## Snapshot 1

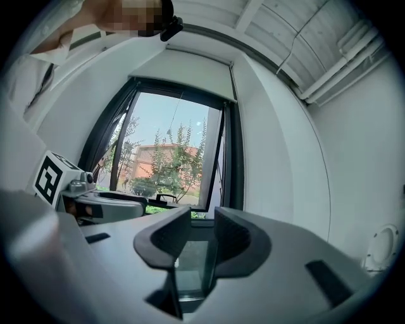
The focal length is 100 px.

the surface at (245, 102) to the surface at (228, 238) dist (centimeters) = 66.3
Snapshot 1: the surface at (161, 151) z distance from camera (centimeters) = 58.9
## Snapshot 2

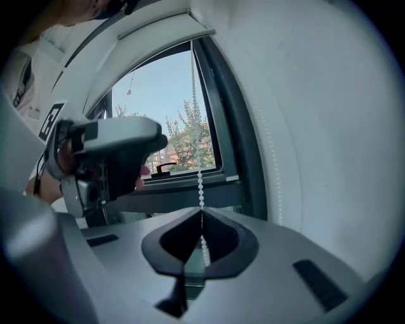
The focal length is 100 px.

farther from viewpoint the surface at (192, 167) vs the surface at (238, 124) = surface at (192, 167)
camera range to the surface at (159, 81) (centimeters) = 44.7
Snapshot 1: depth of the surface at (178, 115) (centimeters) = 63.3
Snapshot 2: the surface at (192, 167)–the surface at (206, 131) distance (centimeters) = 19.7
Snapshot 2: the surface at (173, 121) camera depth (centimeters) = 46.5
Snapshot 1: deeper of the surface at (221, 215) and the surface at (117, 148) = surface at (117, 148)
